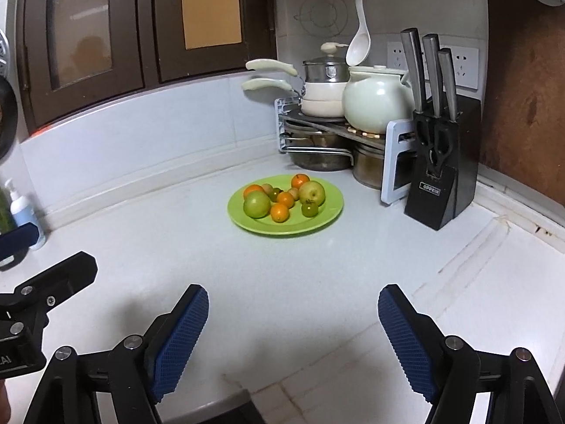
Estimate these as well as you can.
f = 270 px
- If the right half of the photo were blacked out, could you still see the white pot at (x=375, y=97)?
A. yes B. no
- B
- The white pot at (x=375, y=97) sits toward which compass direction, west or east, if this photo was taken with the camera level and looking north?
A. east B. west
- A
